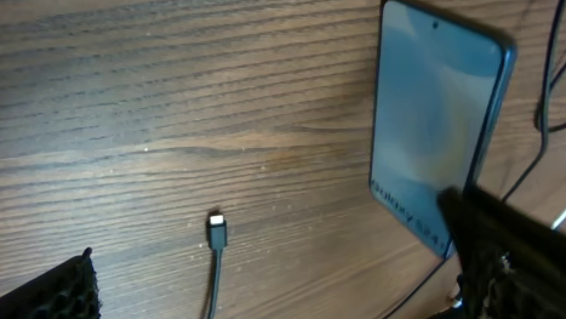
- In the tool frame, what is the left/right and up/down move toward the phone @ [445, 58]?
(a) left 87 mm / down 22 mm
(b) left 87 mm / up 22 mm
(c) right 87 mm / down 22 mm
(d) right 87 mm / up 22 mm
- d
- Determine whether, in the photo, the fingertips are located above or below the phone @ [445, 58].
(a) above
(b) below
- b
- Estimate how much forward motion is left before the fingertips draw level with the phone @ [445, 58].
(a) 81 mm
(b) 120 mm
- b
